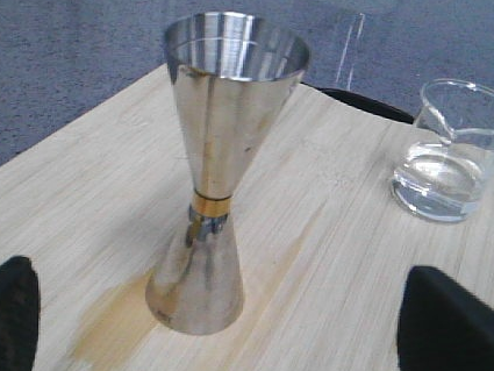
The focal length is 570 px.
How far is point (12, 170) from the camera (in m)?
0.279
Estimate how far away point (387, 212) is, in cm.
30.0
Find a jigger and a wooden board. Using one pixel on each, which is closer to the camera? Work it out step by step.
Jigger: pixel (236, 65), depth ≈ 18.9 cm
Wooden board: pixel (91, 202), depth ≈ 27.1 cm
Compare the depths: 18.9 < 27.1
Answer: jigger
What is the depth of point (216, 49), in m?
0.187
